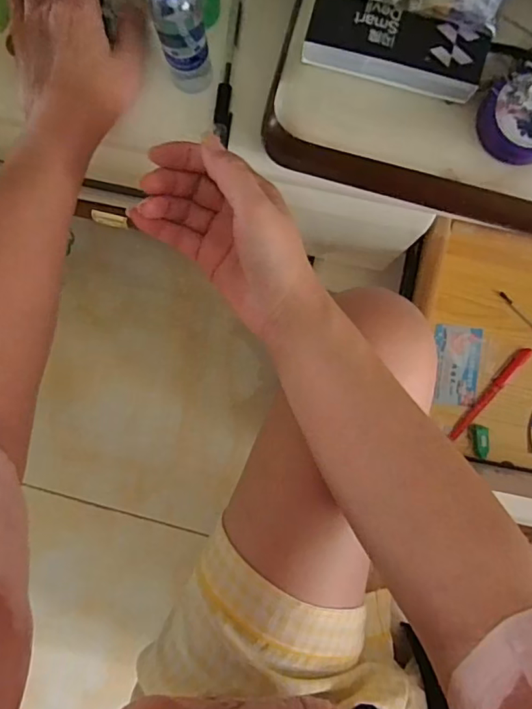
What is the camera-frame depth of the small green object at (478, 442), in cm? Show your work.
Opposite edges: (477, 424), (479, 460)
Actual span across the view ~ 4.2 cm
Span in pixels = sqrt((479 - 477)**2 + (460 - 424)**2) = 36 px
Focal length ~ 500 px
Depth = focal length * actual span / span in pixels = 500 * 4.2 / 36 = 58.3 cm
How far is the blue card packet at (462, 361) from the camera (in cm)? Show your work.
Opposite edges: (459, 326), (453, 406)
Actual span across the view ~ 9.3 cm
Span in pixels = sqrt((459 - 453)**2 + (406 - 326)**2) = 80 px
Depth = focal length * actual span / span in pixels = 500 * 9.3 / 80 = 58.1 cm
